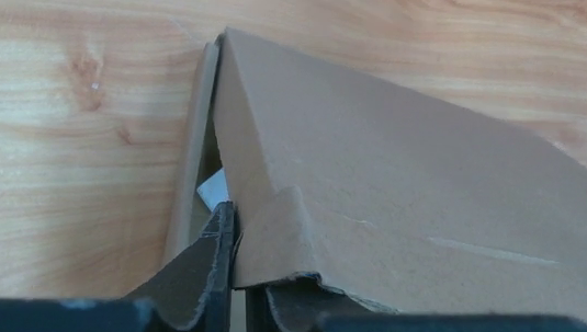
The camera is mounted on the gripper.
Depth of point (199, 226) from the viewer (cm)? 21.2
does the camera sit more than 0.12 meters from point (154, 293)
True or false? false
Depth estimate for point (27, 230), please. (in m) 0.181
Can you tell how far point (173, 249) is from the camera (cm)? 20.2
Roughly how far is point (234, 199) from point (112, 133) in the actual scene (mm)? 97
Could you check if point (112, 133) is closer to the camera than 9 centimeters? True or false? false
